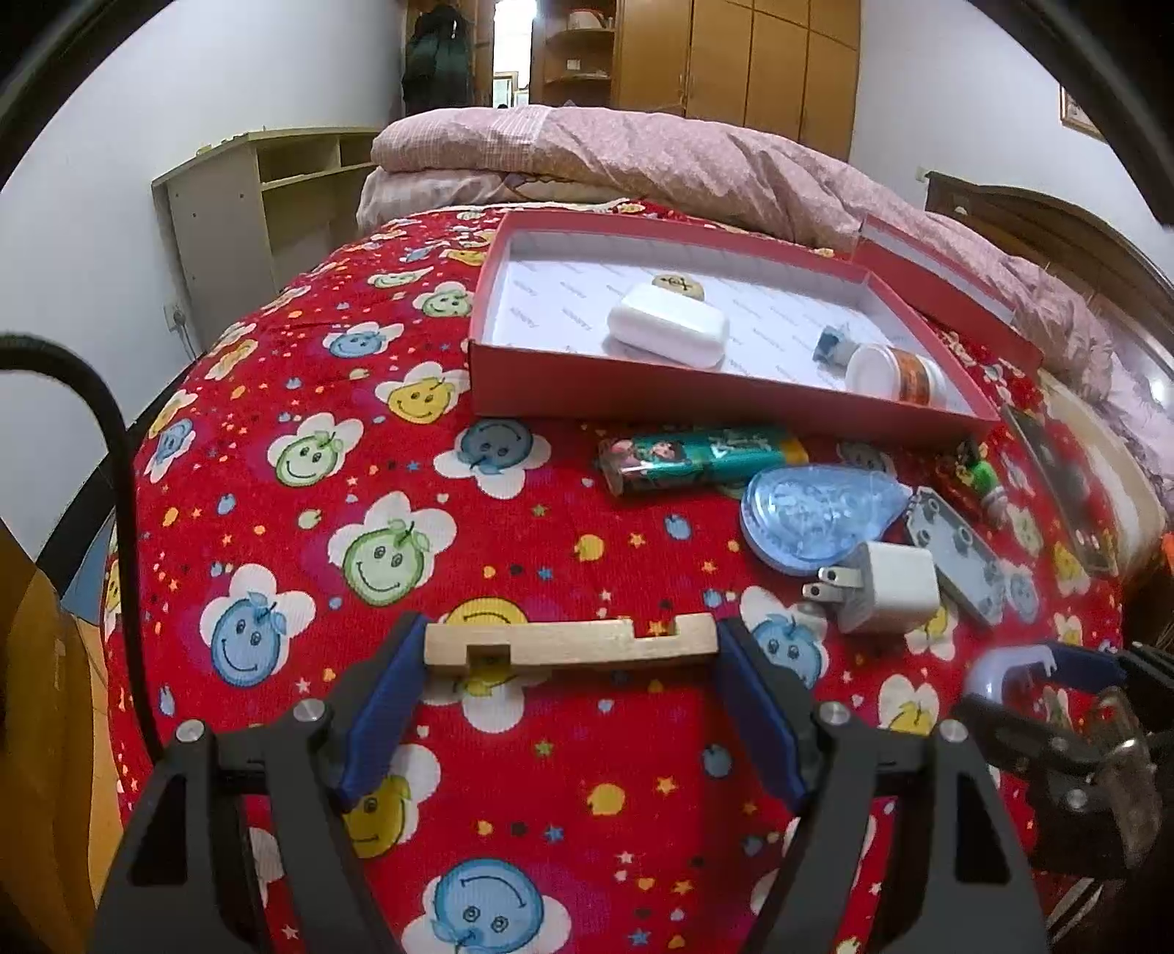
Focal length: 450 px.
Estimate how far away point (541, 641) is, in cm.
11.0
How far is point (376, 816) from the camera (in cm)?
8.5
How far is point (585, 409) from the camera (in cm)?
16.3
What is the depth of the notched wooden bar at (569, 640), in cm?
11.5
